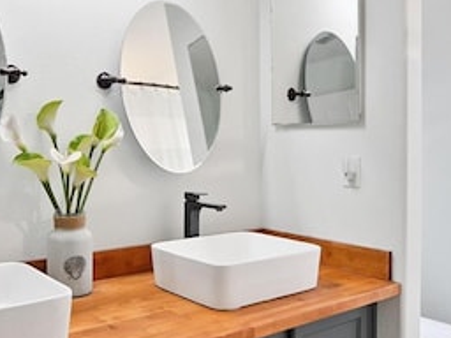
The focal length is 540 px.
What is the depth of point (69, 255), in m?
1.750
